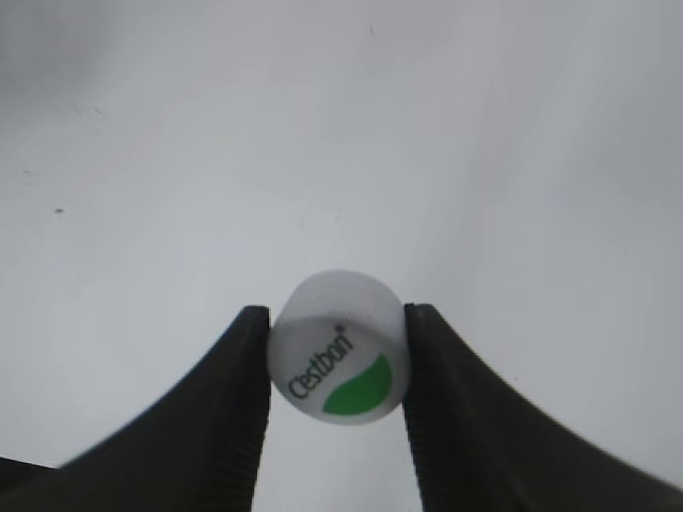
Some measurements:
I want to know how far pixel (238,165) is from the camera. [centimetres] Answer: 28.1
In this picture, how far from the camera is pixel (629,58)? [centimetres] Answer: 27.5
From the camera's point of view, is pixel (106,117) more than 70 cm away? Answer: no
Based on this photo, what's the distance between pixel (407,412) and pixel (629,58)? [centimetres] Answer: 24.8
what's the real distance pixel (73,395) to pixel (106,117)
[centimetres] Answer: 16.2
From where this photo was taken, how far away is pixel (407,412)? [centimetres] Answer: 11.4
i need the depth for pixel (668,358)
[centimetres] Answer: 31.3
